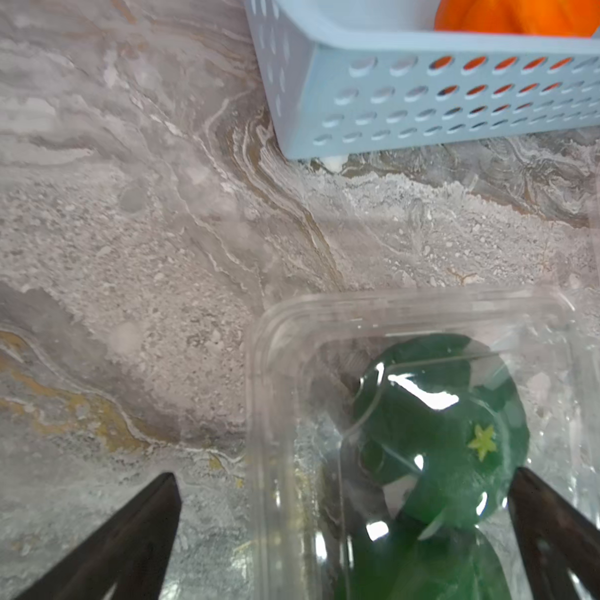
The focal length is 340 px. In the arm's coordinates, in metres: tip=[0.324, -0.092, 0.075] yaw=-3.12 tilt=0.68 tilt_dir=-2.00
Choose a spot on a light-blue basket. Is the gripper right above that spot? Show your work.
Light-blue basket: pixel (371, 82)
Where the gripper would land: (299, 430)
Offset right in the image ≈ 0.010 m
Offset up in the image ≈ 0.120 m
Image right, in the arm's axes = (cos(yaw), sin(yaw)) = (cos(-3.12), sin(-3.12)) = (-1.000, -0.022)
Image up, in the arm's axes = (-sin(yaw), cos(yaw)) = (0.022, -1.000)
Move = offset right × image right + offset up × image up = 0.010 × (-1.000, -0.022) + 0.120 × (0.022, -1.000) = (-0.007, -0.120) m
Goal = tip + move = (0.324, -0.092) + (-0.007, -0.120) = (0.317, -0.212) m
Length of the move = √((-0.007)² + (-0.120)²) = 0.120 m
Lined up (within 0.02 m)? 0.120 ≥ 0.02, so no
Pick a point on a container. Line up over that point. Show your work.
Container: pixel (317, 338)
Where the gripper would land: (299, 430)
Offset right in the image ≈ 0.008 m
Offset up in the image ≈ 0.039 m
Image right, in the arm's axes = (cos(yaw), sin(yaw)) = (cos(-3.12), sin(-3.12)) = (-1.000, -0.022)
Image up, in the arm's axes = (-sin(yaw), cos(yaw)) = (0.022, -1.000)
Move = offset right × image right + offset up × image up = 0.008 × (-1.000, -0.022) + 0.039 × (0.022, -1.000) = (-0.007, -0.039) m
Goal = tip + move = (0.324, -0.092) + (-0.007, -0.039) = (0.317, -0.131) m
Length of the move = √((-0.007)² + (-0.039)²) = 0.040 m
Lined up before the move (within 0.02 m)? 0.040 ≥ 0.02, so no
